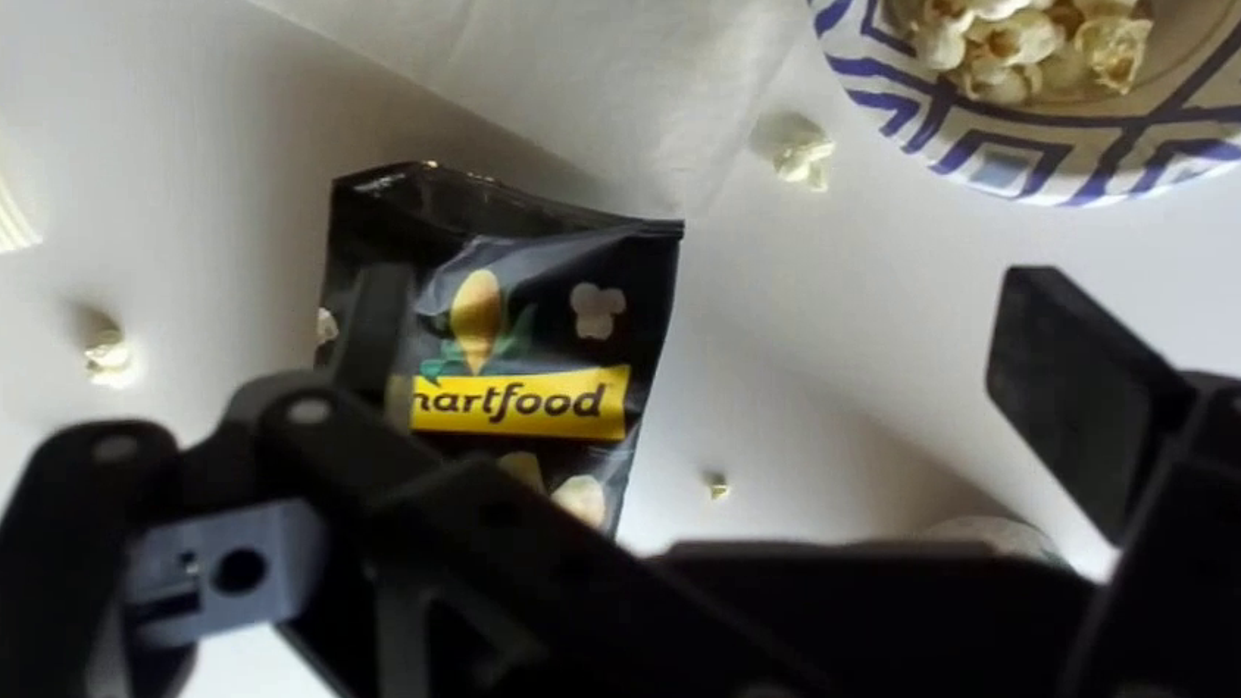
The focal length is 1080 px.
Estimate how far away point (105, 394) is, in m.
0.446
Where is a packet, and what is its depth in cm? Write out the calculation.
Location: (499, 288)
Edges: (322, 302), (651, 380)
Apparent size = sqrt((651 - 322)^2 + (380 - 302)^2) = 338 px
Actual size ≈ 11.3 cm
Distance = focal length * actual size / apparent size = 1080 * 11.3 / 338 = 36.1 cm
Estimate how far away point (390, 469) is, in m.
0.105
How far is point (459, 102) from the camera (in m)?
0.381
